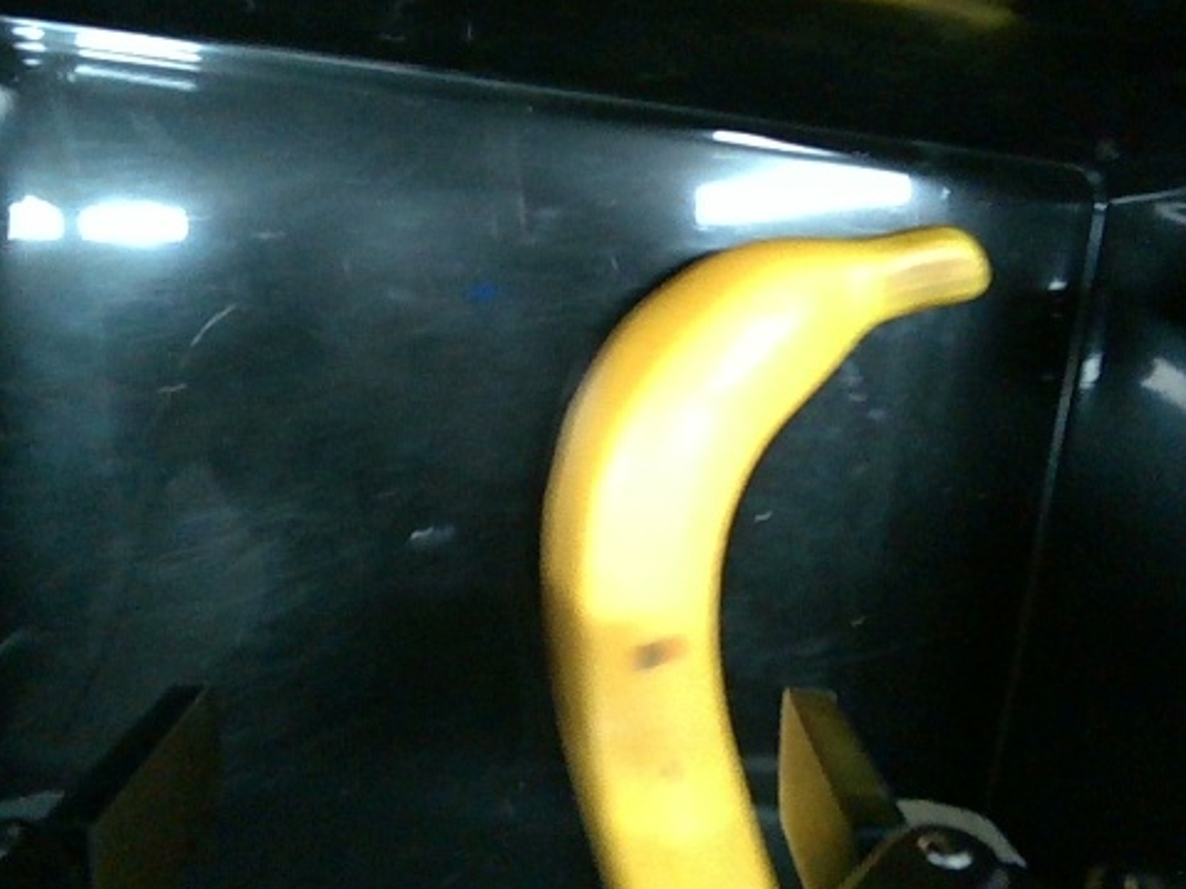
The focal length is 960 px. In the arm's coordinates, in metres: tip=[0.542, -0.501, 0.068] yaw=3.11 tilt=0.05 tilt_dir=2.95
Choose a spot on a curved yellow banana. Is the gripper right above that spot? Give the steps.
Curved yellow banana: at (664, 593)
Spot straight below the gripper: (502, 609)
Gap right in the picture ≈ 0.034 m
Gap up in the picture ≈ 0.016 m
Picture right, in the arm's axes = (cos(yaw), sin(yaw)) = (cos(3.11), sin(3.11)) = (-1.000, 0.032)
Picture up, in the arm's axes = (-sin(yaw), cos(yaw)) = (-0.032, -1.000)
Move = gap right * picture right + gap up * picture up = 0.034 * (-1.000, 0.032) + 0.016 * (-0.032, -1.000) = (-0.035, -0.015) m
New position = tip + move = (0.542, -0.501) + (-0.035, -0.015) = (0.507, -0.516) m
Distance to move = sqrt((-0.035)^2 + (-0.015)^2) = 0.038 m
Lined up (within 0.02 m)? 0.038 >= 0.02, so no
